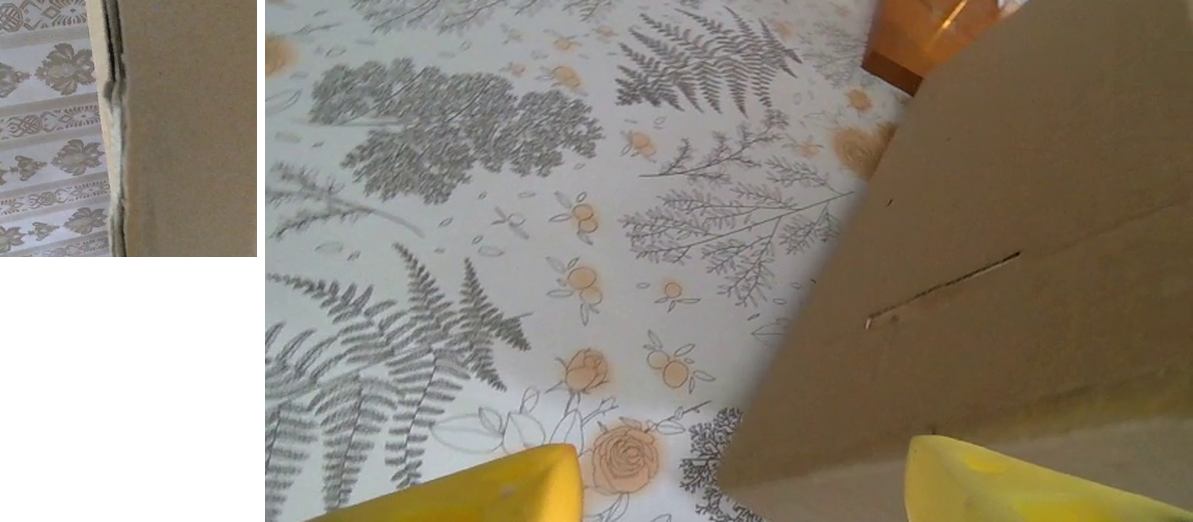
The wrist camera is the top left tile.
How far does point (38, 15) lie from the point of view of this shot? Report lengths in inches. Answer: 16.8 inches
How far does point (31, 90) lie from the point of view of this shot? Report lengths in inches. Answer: 18.9 inches
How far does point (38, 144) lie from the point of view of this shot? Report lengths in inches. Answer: 21.0 inches
